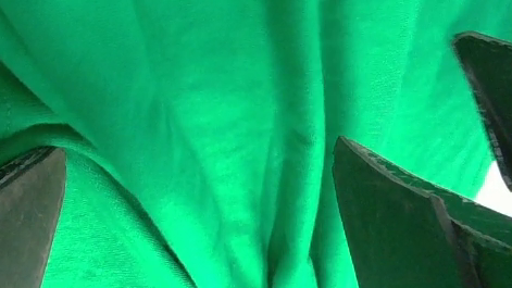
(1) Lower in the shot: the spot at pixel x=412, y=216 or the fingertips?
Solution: the spot at pixel x=412, y=216
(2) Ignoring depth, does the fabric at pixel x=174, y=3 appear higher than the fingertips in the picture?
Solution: yes
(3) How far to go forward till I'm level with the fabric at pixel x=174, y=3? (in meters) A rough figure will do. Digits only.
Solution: 0.04
